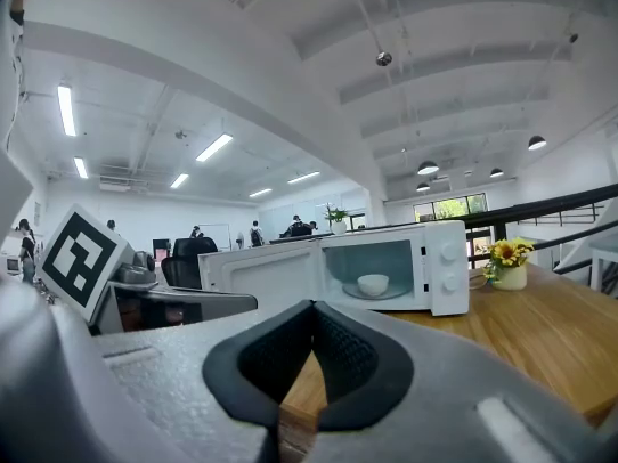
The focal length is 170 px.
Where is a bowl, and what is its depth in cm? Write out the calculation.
Position in the image: (373, 285)
Edge pixels: (358, 285), (388, 285)
Apparent size = 388 - 358 = 30 px
Physical size ≈ 9.3 cm
Depth = focal length · physical size / apparent size = 170 · 9.3 / 30 = 52.7 cm
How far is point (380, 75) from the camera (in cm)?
255.7
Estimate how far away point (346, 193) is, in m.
5.609
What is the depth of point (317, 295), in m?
0.529
